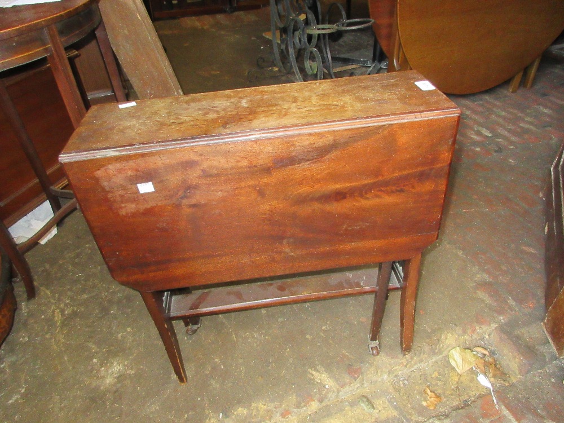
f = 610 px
Question: Okay, and how long is the wooden shelf at pixel (272, 293)?
Answer: 1.6 ft.

Question: The wooden shelf at pixel (272, 293) — depth?
Answer: 4.1 ft.

